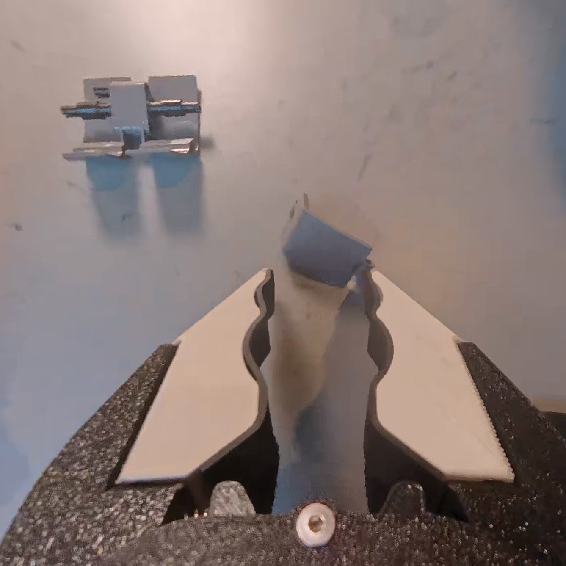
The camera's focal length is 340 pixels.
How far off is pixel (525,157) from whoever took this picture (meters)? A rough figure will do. 0.16 m
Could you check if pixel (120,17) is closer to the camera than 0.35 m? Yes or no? yes
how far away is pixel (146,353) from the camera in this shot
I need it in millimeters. 162 mm
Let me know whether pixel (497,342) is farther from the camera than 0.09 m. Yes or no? yes
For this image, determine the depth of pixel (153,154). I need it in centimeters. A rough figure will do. 18 cm
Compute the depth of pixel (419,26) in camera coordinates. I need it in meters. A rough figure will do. 0.19 m
